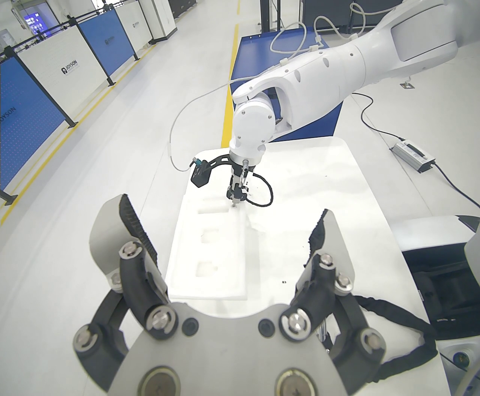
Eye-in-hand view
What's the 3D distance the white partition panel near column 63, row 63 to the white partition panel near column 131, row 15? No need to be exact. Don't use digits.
two hundred sixty-four centimetres
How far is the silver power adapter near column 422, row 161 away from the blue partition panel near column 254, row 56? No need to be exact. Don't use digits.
one hundred thirty-two centimetres
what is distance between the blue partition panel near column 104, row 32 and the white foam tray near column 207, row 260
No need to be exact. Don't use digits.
five hundred two centimetres
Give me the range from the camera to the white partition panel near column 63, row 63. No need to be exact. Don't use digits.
two hundred forty-eight centimetres
